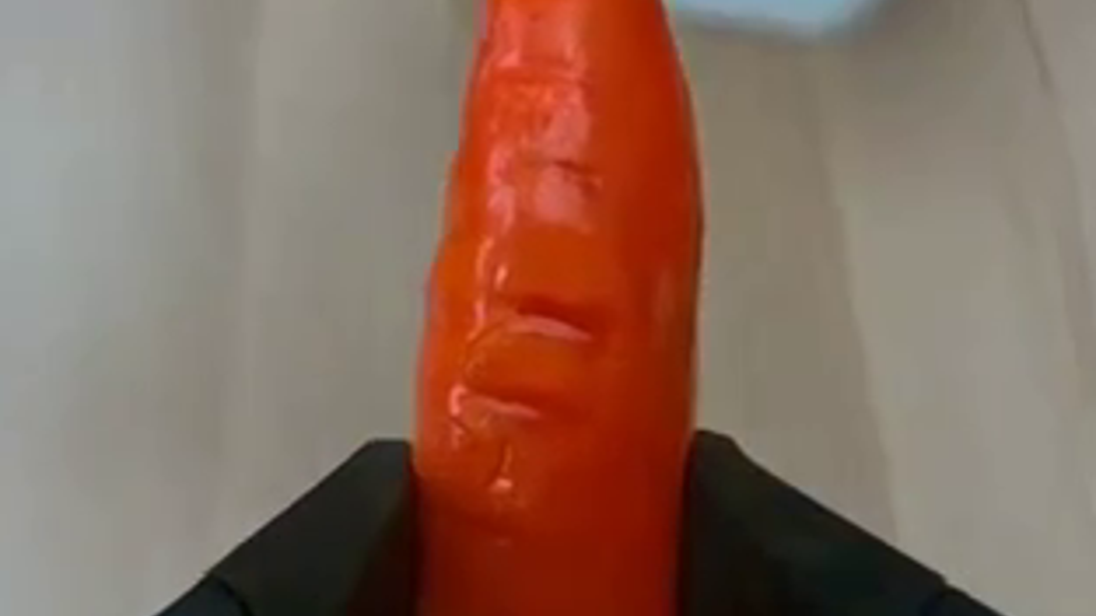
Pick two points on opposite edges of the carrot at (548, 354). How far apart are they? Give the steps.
True span ≈ 2.4 cm
Edges: (421, 354), (691, 356)
Span in the image = √((691 − 421)² + (356 − 354)²) = 270 px
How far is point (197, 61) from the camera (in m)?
0.271
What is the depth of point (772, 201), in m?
0.274
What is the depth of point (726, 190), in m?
0.274
